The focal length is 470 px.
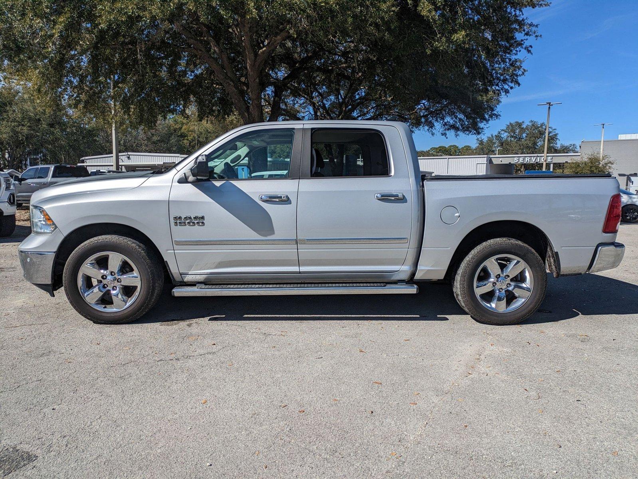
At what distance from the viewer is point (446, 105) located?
59.0 ft

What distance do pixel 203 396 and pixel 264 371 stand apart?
0.56m

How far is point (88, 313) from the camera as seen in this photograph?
15.2 ft

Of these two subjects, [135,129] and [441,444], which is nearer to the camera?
[441,444]

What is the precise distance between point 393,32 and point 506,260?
8.09 meters

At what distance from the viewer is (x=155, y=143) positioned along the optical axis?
5497 centimetres

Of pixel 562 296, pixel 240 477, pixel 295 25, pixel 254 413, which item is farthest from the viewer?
pixel 295 25

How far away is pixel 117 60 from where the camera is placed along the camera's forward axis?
12.7 metres

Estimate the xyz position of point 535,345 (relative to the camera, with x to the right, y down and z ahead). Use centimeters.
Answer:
(196, 95, 426)

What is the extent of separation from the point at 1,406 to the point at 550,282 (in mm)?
6525

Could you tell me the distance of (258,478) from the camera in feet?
7.98

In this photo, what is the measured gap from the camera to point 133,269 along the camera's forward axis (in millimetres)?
4652

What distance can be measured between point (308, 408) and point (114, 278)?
2.55 metres

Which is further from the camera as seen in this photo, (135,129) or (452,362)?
(135,129)

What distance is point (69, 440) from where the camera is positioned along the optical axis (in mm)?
2756

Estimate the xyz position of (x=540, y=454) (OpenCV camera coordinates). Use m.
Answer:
(1.23, 1.20, 2.63)

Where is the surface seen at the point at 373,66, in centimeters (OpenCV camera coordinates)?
(160, -514, 1402)

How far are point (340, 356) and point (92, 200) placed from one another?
9.13 feet

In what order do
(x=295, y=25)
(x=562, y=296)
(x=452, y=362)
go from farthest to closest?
(x=295, y=25), (x=562, y=296), (x=452, y=362)

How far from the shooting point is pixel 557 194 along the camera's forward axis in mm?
4609

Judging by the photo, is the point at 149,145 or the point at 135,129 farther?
the point at 149,145

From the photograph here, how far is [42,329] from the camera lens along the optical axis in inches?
182

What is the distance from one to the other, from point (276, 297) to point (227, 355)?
1.79m
